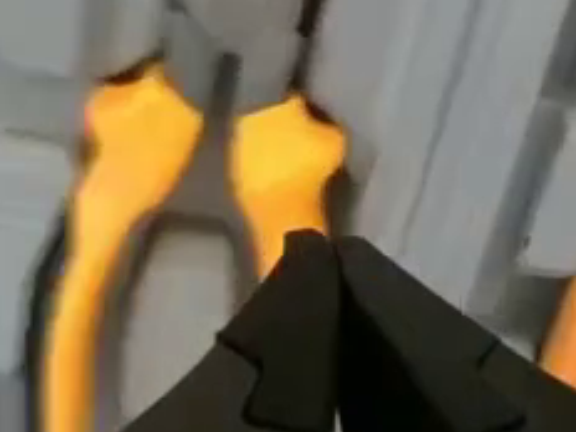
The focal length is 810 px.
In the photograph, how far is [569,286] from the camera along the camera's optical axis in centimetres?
17.3

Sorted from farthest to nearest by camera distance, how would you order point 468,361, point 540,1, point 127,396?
point 127,396, point 540,1, point 468,361

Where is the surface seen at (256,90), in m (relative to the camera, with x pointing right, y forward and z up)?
(-0.006, 0.143, 0.023)

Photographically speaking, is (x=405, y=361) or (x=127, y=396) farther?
(x=127, y=396)

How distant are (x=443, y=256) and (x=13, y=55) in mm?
89

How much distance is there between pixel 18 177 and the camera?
0.498ft

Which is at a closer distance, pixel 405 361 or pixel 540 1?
pixel 405 361

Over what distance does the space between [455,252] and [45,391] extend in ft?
0.292

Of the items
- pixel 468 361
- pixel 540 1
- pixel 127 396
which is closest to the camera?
pixel 468 361

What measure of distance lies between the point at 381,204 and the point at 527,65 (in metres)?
0.037

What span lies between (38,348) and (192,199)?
49 millimetres

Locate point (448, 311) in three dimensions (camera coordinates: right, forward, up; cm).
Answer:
(1.6, 8.3, -0.9)

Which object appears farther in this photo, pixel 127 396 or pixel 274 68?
pixel 127 396

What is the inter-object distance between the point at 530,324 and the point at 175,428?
0.442 ft

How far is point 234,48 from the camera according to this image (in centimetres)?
14.1

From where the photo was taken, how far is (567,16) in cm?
15.0

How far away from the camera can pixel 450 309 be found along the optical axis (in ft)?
0.275

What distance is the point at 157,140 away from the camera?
144 mm

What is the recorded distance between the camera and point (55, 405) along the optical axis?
165 millimetres

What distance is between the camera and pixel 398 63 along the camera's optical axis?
0.143m

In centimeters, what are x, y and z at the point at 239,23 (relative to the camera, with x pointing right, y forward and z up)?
(-0.9, 13.9, 3.4)

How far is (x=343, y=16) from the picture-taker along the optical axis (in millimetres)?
141

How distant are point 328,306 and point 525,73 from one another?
0.256 ft
